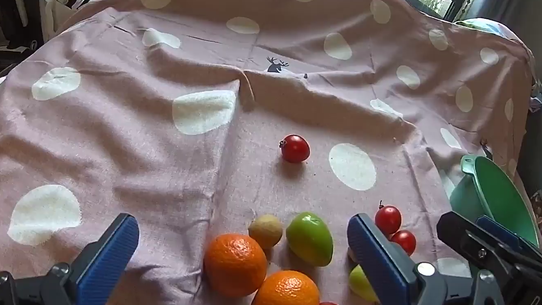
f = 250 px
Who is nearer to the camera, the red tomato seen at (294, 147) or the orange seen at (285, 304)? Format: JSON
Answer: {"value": "orange"}
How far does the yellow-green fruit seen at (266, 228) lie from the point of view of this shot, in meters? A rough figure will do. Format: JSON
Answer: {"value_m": 0.17}
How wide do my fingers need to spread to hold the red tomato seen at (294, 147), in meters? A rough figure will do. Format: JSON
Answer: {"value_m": 0.03}
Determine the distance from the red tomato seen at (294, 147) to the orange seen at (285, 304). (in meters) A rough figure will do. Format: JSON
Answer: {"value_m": 0.15}
